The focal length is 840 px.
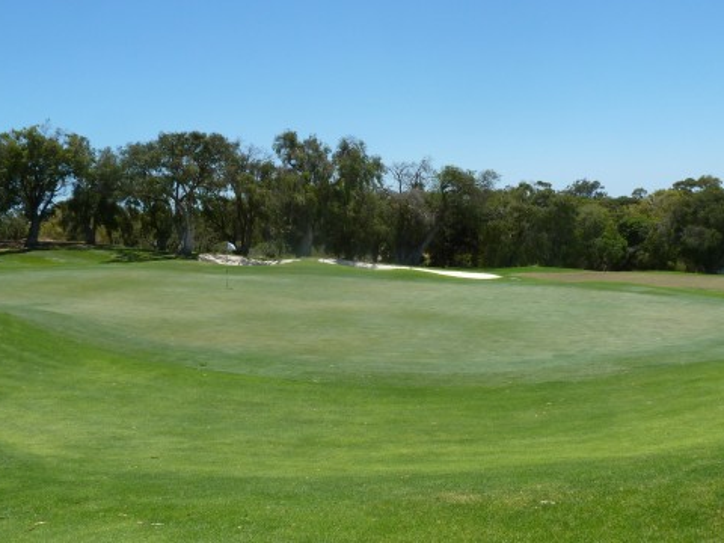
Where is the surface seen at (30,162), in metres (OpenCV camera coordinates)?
(-30.01, -9.91, 75.06)

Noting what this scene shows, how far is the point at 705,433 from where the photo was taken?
13.8 meters

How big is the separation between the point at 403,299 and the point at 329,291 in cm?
394

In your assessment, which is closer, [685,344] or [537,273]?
[685,344]

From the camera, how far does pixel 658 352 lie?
23.7 m

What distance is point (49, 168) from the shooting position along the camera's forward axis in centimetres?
7578

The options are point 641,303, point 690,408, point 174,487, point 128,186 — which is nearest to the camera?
point 174,487

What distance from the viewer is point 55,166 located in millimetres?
75919

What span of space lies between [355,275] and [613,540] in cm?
4215

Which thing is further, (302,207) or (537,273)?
(302,207)

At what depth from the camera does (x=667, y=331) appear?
2740 centimetres

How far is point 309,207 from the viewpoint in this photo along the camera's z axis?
255 feet

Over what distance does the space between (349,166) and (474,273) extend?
23.3m

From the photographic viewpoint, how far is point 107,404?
1789 cm

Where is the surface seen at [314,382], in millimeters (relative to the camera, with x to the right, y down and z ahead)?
(-1162, 2704, 20369)

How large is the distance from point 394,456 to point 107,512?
512 centimetres

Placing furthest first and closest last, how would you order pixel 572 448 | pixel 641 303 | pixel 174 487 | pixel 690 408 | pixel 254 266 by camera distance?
1. pixel 254 266
2. pixel 641 303
3. pixel 690 408
4. pixel 572 448
5. pixel 174 487

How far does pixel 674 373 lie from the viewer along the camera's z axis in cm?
2059

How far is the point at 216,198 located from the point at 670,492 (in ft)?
234

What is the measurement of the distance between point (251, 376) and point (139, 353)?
4.21 meters

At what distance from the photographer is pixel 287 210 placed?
7829 cm

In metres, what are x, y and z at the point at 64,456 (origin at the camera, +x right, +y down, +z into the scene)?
(-4.79, 2.97, 13.34)

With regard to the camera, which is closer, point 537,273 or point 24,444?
point 24,444
